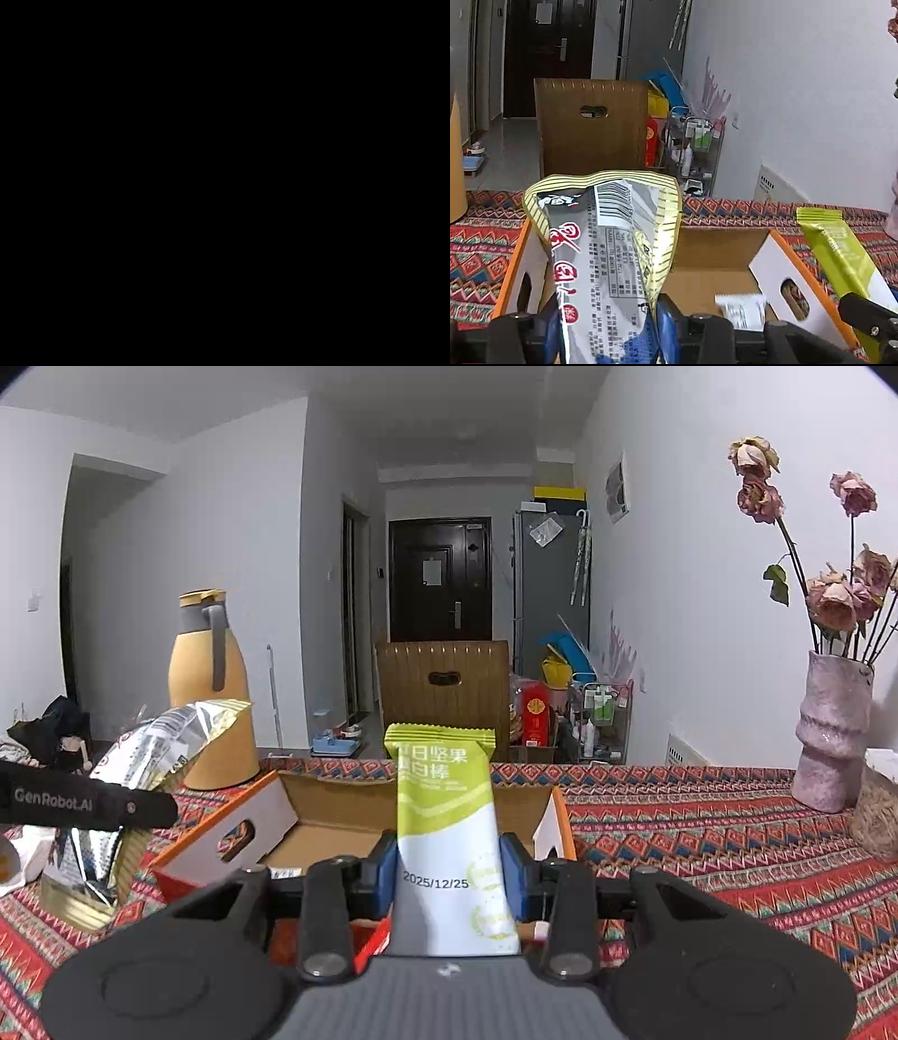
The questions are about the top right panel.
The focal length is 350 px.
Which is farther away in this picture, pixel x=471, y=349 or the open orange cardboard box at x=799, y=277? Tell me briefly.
The open orange cardboard box at x=799, y=277 sits farther back.

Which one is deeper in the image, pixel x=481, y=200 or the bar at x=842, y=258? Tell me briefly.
Pixel x=481, y=200 is the farther one.

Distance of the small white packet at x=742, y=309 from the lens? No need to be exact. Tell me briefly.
Looks like 361 millimetres.

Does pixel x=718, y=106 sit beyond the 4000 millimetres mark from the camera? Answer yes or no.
No.

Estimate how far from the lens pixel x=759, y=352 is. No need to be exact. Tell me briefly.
Looks like 95 millimetres.

